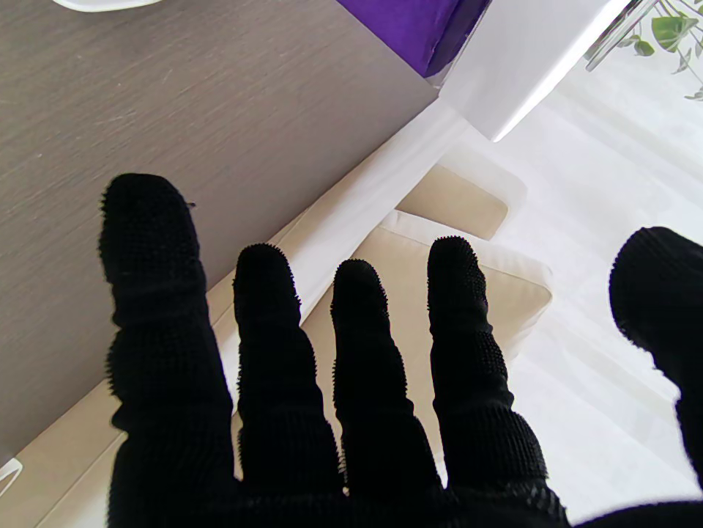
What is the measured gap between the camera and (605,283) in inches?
18.68

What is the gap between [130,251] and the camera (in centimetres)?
7.3

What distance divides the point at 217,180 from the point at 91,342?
18.0cm

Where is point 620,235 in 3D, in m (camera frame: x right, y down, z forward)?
(0.348, -0.038, 0.505)

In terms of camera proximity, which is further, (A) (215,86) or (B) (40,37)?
(A) (215,86)

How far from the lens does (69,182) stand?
0.19 m

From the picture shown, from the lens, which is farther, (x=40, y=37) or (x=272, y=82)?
(x=272, y=82)

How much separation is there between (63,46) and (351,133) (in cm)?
30.9

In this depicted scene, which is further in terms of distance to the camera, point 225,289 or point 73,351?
point 225,289

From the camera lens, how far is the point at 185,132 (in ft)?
0.76

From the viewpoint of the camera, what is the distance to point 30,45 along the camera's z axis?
13.6 cm

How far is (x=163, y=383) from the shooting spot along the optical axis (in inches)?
2.76

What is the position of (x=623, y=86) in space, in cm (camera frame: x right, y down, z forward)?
(43.2, -28.1, 61.5)

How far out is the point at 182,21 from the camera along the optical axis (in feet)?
0.57

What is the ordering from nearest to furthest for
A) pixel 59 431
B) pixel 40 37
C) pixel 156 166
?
pixel 40 37 < pixel 156 166 < pixel 59 431

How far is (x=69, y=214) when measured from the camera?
20.9cm

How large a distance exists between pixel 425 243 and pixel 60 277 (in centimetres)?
35.6

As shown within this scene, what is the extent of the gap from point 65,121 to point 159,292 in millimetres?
142

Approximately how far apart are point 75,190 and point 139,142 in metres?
0.04

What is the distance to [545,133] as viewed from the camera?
1.832ft

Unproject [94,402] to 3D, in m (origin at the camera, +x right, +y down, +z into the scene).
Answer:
(-0.267, 0.143, 0.422)

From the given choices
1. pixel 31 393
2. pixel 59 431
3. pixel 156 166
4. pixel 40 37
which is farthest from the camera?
pixel 59 431

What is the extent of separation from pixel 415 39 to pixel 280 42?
0.12 metres
